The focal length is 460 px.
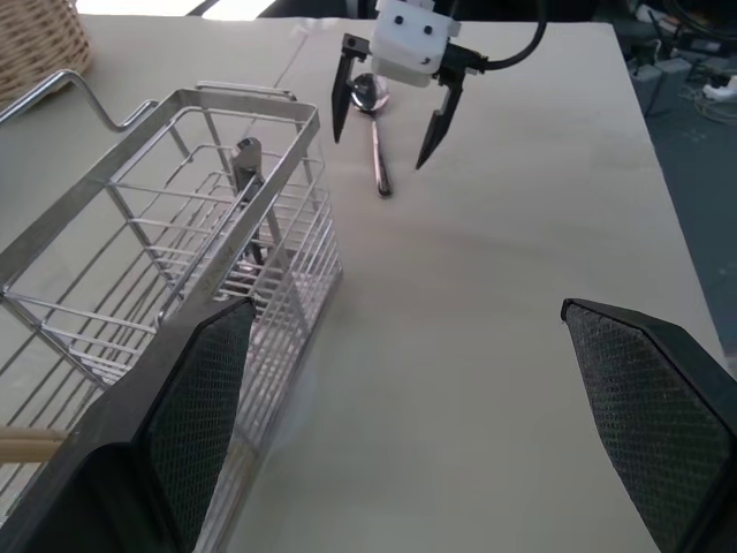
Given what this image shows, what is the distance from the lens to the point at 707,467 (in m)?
0.060

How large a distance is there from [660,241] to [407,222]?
18.5 centimetres

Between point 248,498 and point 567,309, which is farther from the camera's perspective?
point 248,498

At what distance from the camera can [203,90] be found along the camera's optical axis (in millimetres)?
235

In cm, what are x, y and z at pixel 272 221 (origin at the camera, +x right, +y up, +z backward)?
(-4.2, 2.6, -20.3)

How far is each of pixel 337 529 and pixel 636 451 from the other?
18.5 cm

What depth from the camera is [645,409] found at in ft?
0.239

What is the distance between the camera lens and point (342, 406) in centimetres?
26.3

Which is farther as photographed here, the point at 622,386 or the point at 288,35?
the point at 288,35

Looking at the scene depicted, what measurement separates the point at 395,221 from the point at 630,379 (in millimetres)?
282

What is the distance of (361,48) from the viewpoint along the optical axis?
0.307m

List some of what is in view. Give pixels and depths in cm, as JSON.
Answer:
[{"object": "metal utensil", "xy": [248, 160], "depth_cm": 17.9}]

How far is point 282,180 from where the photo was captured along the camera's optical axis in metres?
0.201

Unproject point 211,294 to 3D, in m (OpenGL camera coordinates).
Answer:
(-0.055, -0.005, -0.162)

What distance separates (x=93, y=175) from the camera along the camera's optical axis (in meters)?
0.205

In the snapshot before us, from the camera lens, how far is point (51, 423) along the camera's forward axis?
0.256 meters

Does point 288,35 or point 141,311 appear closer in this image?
point 141,311

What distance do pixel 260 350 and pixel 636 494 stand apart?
0.180 meters
